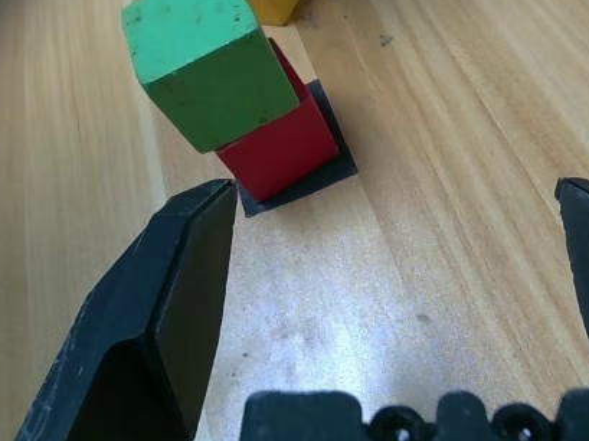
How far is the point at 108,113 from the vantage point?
28.9 centimetres

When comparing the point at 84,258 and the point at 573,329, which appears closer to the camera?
the point at 573,329

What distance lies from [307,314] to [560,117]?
0.405 ft

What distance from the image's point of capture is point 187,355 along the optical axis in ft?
0.32

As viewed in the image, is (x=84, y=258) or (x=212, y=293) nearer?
(x=212, y=293)

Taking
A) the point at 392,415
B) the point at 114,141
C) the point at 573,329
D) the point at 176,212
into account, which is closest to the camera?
the point at 392,415

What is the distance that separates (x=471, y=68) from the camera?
234mm

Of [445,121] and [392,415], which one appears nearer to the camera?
[392,415]

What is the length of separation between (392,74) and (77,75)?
0.17m

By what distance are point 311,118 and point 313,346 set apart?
0.08m

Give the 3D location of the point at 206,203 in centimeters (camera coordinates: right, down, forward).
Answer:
(-1.7, -0.3, 11.2)

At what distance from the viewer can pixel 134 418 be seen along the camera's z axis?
8.6 cm

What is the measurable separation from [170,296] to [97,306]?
0.035ft

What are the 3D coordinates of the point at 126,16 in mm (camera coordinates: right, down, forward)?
(-58, -70, 195)

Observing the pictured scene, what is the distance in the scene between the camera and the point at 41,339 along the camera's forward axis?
0.24 m

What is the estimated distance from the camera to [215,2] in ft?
0.60

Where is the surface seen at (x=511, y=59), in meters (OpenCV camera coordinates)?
(0.092, -0.068, 0.229)

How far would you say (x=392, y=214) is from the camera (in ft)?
0.71

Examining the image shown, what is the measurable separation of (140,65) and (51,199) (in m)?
0.12

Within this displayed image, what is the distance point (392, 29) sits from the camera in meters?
0.26

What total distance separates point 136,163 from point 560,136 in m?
0.18

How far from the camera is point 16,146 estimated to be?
0.978ft

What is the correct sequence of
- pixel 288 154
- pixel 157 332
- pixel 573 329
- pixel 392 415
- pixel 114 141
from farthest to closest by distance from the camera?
pixel 114 141 → pixel 288 154 → pixel 573 329 → pixel 157 332 → pixel 392 415
